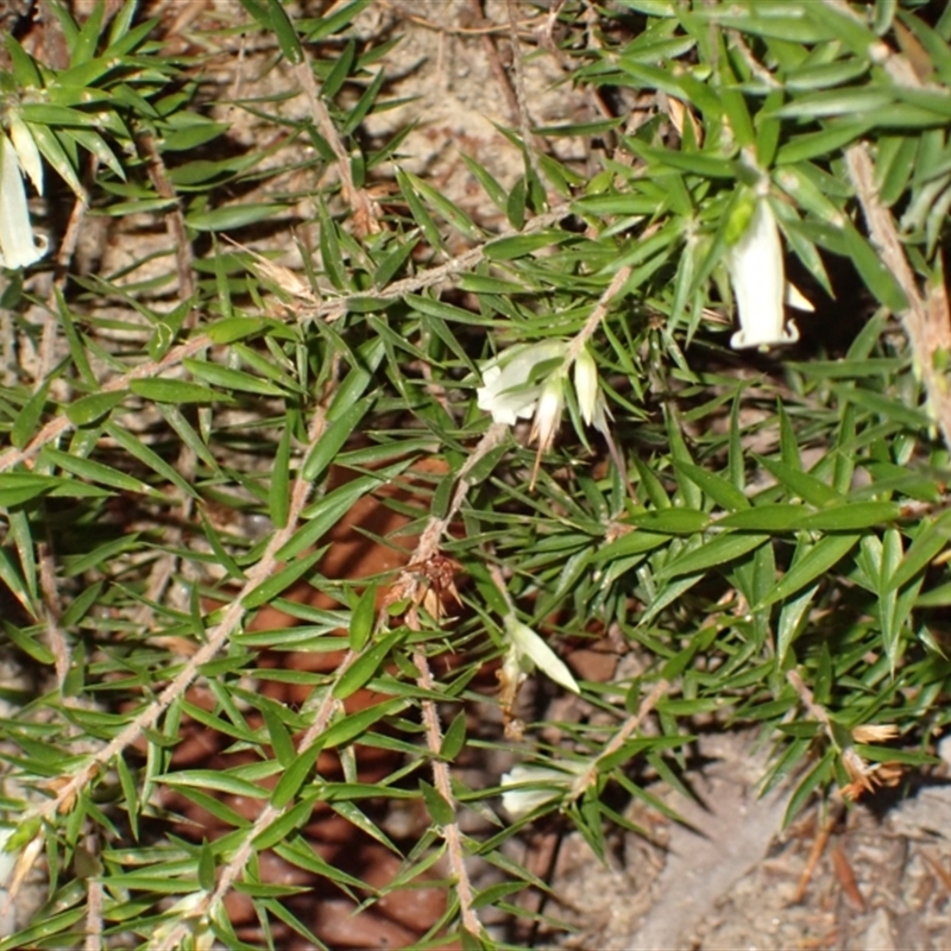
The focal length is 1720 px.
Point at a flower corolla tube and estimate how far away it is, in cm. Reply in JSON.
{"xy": [762, 283], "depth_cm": 12.3}
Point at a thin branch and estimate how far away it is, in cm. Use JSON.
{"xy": [426, 673], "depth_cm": 14.9}
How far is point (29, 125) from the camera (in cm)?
14.4
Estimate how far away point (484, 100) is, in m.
0.187
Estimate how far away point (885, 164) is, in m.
0.120
